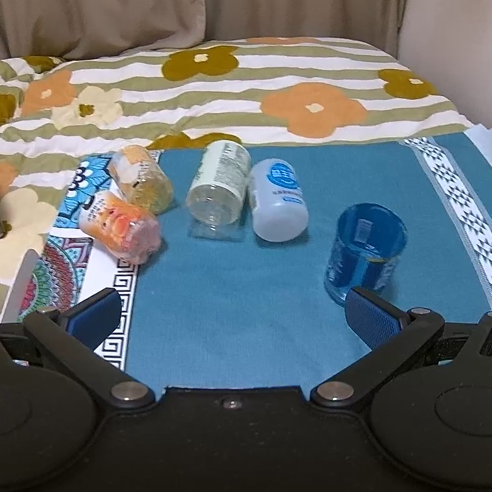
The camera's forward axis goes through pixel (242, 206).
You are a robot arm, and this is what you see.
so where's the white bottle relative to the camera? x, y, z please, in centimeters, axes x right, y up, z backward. (4.6, 1.8, -35.2)
